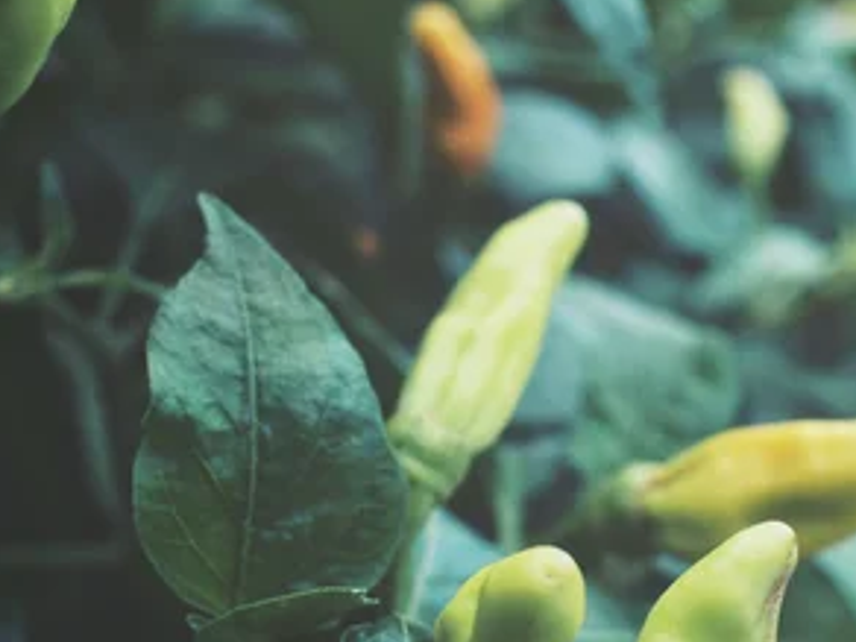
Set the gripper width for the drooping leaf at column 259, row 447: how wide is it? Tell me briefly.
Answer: 26 mm wide.
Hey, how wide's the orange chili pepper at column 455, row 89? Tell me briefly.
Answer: Approximately 10 mm.
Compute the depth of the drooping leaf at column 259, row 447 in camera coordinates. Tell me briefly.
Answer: About 260 mm.
